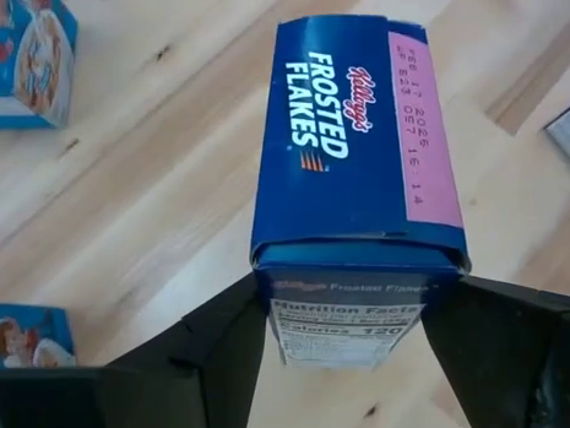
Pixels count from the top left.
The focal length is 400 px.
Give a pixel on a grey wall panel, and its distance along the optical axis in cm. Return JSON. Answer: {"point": null, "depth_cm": null}
Find the narrow nutrition side panel. Give the pixel, then the depth in cm. Return JSON. Answer: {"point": [337, 320], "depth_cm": 10.3}
Length of the straight line joining point <19, 227> and point <43, 331>, in cm? Return JSON. Answer: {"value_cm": 6.6}
Tell me the distance from the viewpoint to point <115, 60>. Answer in cm. Return JSON. Answer: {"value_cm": 24.2}
